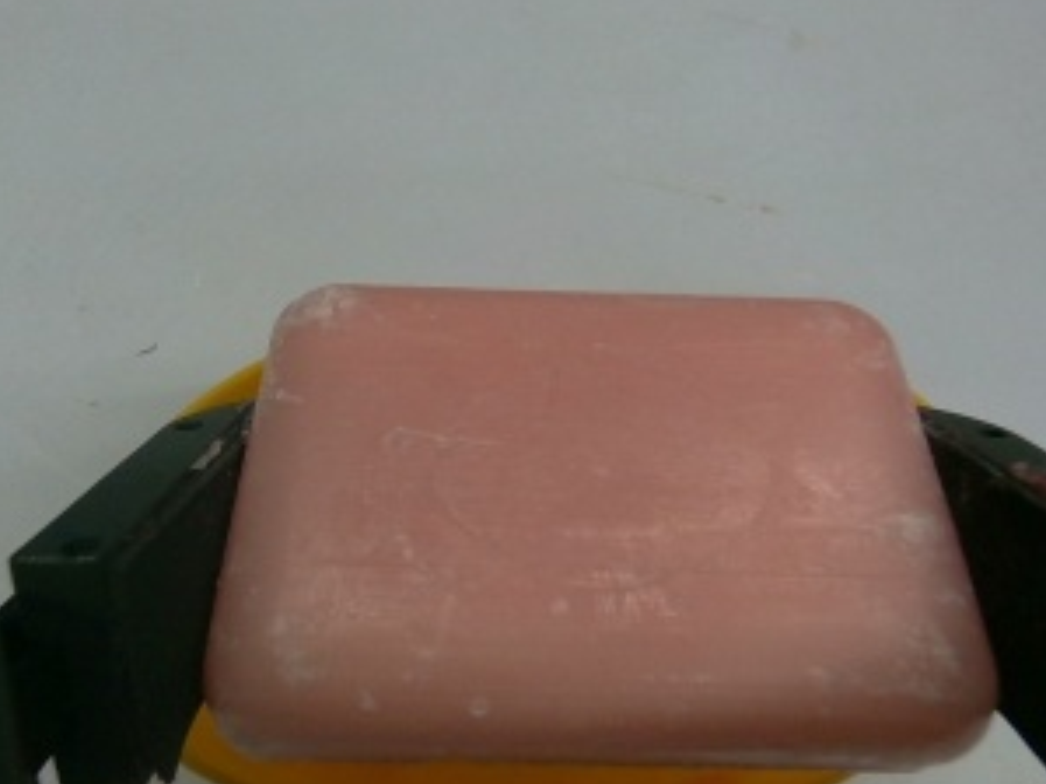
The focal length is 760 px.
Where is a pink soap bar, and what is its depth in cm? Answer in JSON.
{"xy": [596, 544], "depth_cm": 7.3}
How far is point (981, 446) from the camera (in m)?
0.081
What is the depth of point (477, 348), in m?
0.084
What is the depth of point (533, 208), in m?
0.199
